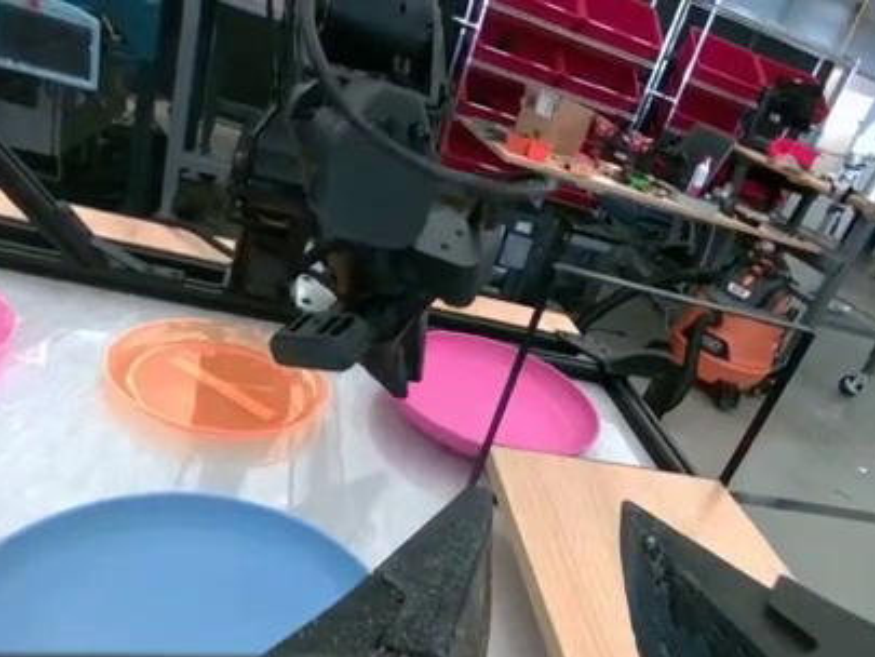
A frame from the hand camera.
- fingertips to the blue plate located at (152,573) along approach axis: 18.6 cm.
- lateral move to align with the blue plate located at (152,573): 16.8 cm to the left.
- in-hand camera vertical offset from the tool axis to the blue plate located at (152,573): 14.3 cm down.
